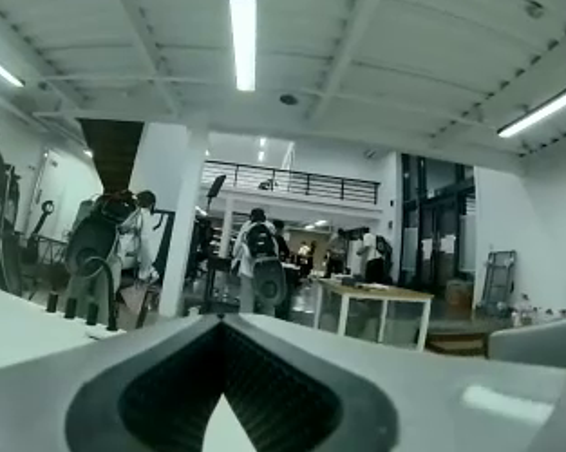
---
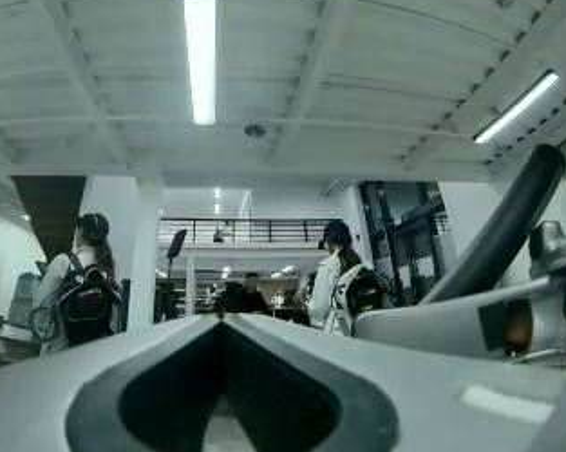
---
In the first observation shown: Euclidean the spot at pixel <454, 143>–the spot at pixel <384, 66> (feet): 7
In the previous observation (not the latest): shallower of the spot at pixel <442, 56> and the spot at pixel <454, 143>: spot at pixel <442, 56>
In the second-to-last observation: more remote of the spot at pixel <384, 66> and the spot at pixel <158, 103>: spot at pixel <158, 103>
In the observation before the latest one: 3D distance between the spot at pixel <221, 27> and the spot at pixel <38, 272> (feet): 12
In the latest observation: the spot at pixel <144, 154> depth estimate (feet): 10
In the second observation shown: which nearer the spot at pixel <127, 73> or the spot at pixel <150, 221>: spot at pixel <127, 73>
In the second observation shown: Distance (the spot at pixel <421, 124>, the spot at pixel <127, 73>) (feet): 10
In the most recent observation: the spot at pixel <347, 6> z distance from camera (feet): 4
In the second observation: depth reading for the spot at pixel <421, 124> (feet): 10
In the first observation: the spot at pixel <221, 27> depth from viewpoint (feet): 6
